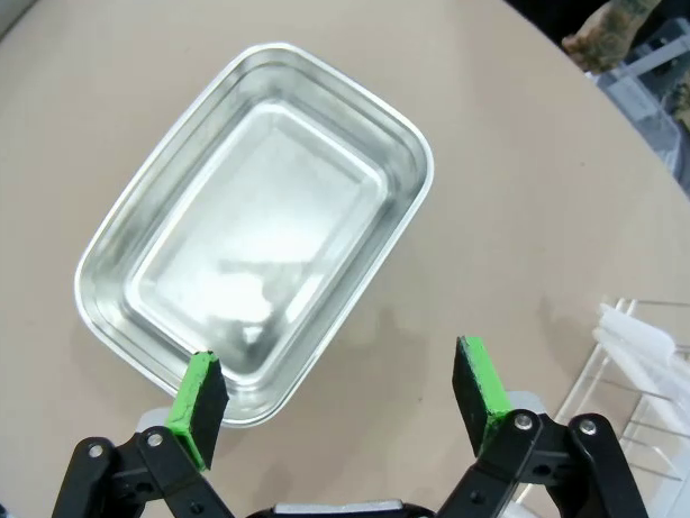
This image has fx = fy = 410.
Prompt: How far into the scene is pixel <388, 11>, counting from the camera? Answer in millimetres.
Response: 282 millimetres

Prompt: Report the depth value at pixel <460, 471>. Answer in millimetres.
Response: 254 millimetres

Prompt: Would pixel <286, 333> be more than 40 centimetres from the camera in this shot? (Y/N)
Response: N

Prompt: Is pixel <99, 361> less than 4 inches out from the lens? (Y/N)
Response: N

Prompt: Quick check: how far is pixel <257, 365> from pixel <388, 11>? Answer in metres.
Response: 0.278 metres

